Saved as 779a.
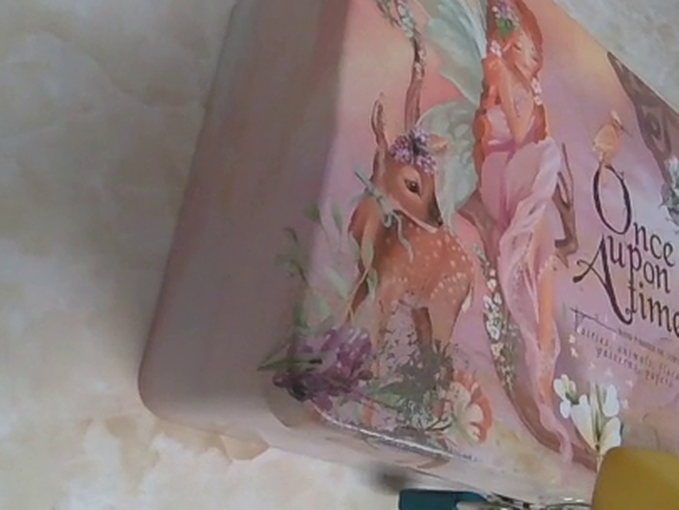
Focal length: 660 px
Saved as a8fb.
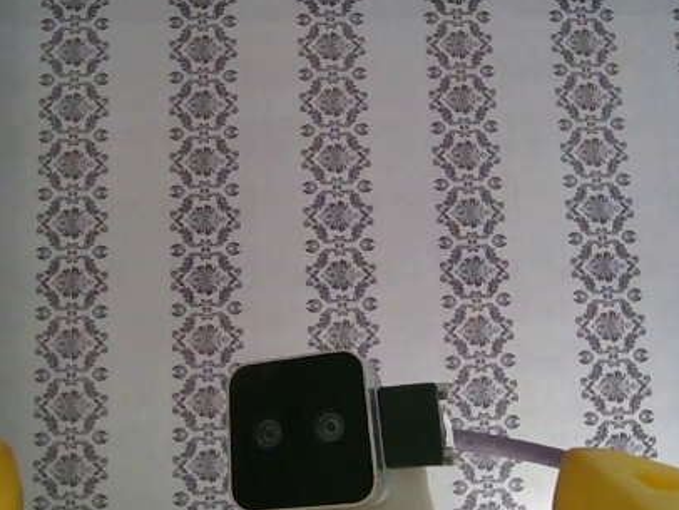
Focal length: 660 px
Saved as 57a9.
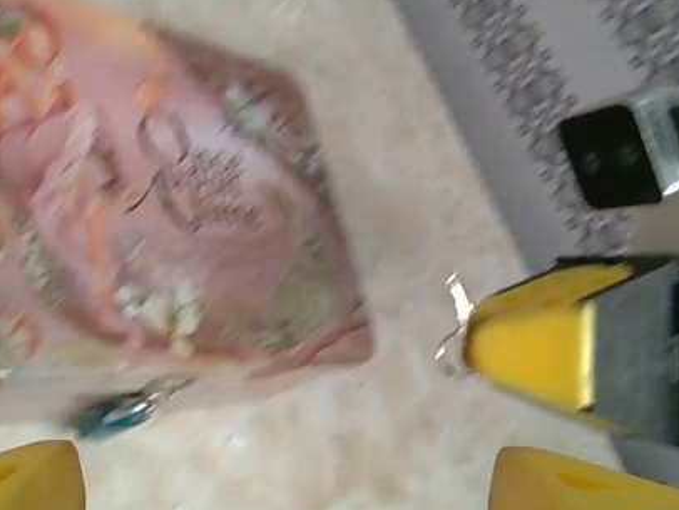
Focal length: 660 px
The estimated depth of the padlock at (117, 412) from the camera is 26.6 cm.
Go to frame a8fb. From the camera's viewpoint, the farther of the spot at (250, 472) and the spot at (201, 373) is the spot at (201, 373).
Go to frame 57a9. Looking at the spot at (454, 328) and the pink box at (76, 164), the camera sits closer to the pink box at (76, 164).
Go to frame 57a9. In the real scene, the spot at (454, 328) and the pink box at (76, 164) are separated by 38.3 cm, point to point.
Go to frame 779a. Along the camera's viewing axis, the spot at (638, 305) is 25.0 cm out.
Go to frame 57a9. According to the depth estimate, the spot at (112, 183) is 26.3 cm from the camera.
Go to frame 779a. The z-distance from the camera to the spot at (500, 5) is 23.0 cm.
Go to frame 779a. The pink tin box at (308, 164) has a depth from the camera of 16.5 cm.
